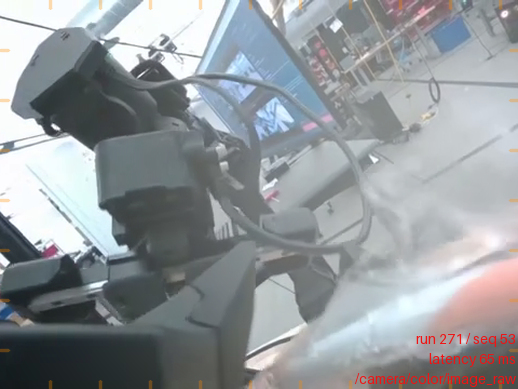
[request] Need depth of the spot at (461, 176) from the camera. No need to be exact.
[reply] approximately 2.6 meters
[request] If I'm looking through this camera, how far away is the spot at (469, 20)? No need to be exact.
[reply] approximately 5.4 meters
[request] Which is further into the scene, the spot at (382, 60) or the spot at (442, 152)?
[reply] the spot at (382, 60)
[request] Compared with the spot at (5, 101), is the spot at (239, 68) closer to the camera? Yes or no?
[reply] yes
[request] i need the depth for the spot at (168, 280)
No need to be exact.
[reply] approximately 0.2 meters
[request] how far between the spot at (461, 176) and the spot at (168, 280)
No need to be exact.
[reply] approximately 2.9 meters
